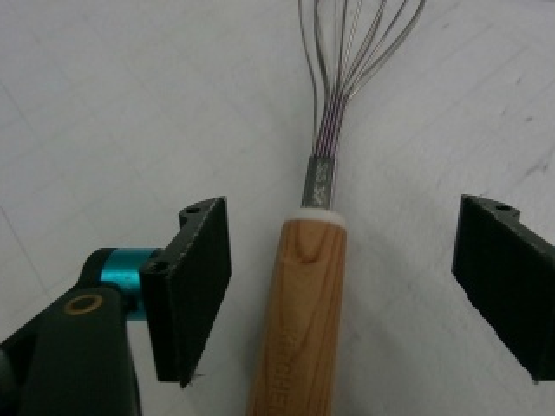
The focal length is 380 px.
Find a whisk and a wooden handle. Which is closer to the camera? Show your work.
Whisk: pixel (356, 30), depth ≈ 17.4 cm
Wooden handle: pixel (293, 377), depth ≈ 9.5 cm
Compare the depths: 9.5 < 17.4
Closer to the camera: wooden handle
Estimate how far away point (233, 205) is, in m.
0.139
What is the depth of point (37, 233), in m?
0.137
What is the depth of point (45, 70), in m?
0.170
